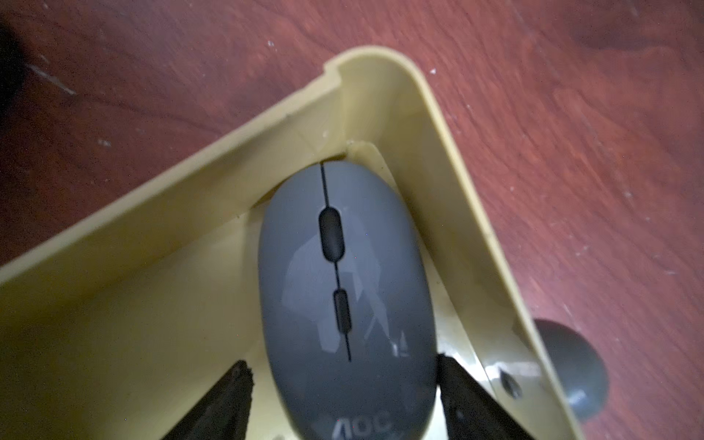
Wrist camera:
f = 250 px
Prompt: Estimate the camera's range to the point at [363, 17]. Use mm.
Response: 111 mm

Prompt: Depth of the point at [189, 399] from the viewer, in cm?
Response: 12.2 cm

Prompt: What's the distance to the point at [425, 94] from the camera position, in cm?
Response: 6.5 cm

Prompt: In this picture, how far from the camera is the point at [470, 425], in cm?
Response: 7.2 cm

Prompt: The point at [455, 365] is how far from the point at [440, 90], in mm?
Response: 105 mm

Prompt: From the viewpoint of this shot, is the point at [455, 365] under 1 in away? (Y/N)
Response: N

